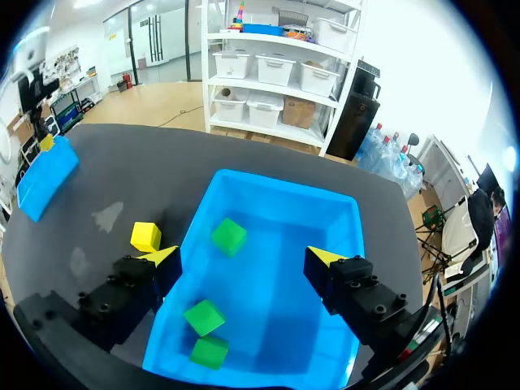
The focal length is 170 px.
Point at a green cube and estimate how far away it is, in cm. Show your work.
Position in the image: (228, 237)
Opposite edges: (220, 248), (238, 225)
Span in the image = √((238 - 220)² + (248 - 225)²) = 29 px
Real span ≈ 3.3 cm
Distance = focal length × real span / span in the image = 170 × 3.3 / 29 = 19.3 cm
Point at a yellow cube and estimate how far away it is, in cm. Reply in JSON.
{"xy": [145, 239], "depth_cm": 17.1}
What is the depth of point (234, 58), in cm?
101.3
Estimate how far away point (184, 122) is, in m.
1.67
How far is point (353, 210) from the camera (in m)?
0.17
